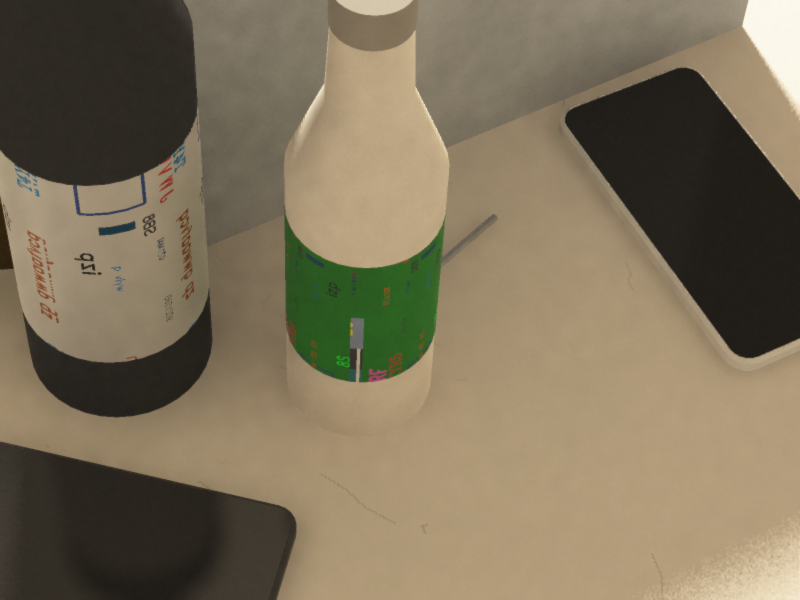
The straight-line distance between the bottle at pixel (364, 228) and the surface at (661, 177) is 22.9cm.
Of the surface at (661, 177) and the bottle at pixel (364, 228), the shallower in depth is the bottle at pixel (364, 228).
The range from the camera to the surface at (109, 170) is 72.6cm.
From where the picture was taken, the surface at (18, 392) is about 85.8cm away.
